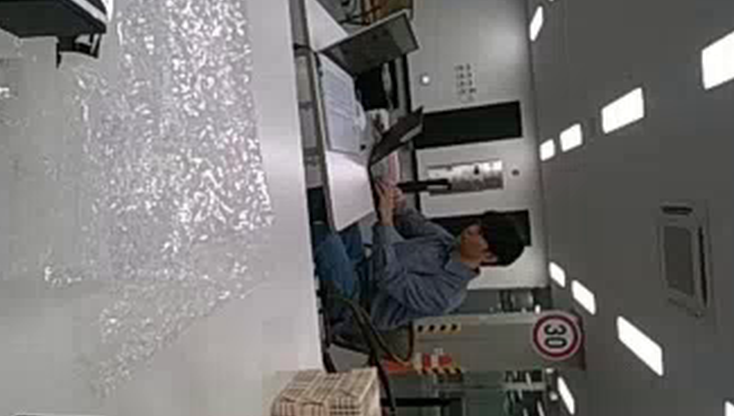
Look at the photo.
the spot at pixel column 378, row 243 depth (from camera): 1.86 metres
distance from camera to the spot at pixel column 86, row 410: 0.26 metres
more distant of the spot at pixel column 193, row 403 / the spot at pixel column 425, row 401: The spot at pixel column 425, row 401
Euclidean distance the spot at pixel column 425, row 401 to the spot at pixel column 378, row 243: 0.76 metres
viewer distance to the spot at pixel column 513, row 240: 1.94 metres
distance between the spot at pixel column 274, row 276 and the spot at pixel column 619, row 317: 6.03 metres
